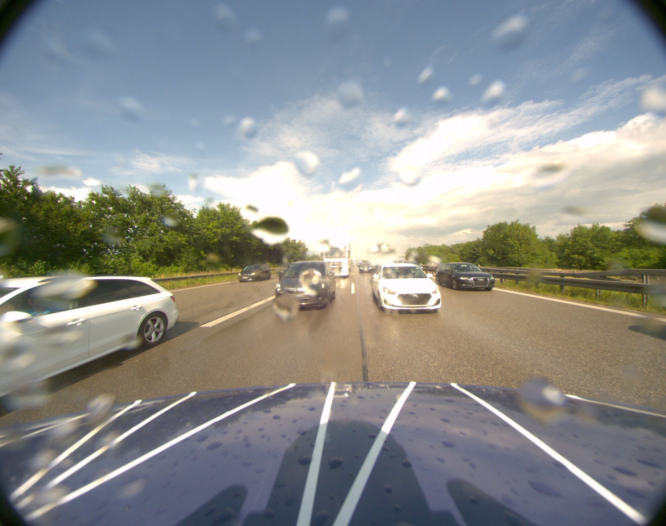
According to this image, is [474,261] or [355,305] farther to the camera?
[474,261]

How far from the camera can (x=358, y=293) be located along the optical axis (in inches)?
485

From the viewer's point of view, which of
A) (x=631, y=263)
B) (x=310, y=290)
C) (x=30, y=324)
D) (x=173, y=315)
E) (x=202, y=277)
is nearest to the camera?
(x=30, y=324)

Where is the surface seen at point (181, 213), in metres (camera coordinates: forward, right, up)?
(24.56, -16.09, 5.48)

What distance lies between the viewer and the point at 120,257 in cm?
1961

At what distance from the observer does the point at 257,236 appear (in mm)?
40217

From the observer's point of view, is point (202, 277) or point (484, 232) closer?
point (202, 277)

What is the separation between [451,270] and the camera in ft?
47.8

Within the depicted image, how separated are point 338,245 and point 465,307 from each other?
17.1 meters

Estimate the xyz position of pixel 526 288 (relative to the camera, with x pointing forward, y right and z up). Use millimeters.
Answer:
(11456, 9421, -1113)

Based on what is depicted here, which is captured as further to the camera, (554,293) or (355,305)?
(554,293)

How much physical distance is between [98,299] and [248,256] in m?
34.8

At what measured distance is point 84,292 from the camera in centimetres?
353

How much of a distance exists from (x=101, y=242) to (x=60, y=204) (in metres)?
3.16

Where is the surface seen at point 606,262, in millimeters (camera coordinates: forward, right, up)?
(31866, 37103, 416)

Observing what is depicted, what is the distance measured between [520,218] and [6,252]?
6968 cm

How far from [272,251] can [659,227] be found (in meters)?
55.5

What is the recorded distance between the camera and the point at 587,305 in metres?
7.93

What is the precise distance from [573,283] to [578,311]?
2.25 metres

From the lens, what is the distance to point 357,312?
25.7ft

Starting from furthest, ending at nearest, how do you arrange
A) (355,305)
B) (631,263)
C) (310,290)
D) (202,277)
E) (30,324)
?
(631,263) → (202,277) → (355,305) → (310,290) → (30,324)

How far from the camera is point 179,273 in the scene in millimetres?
21375

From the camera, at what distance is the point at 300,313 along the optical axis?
771 centimetres
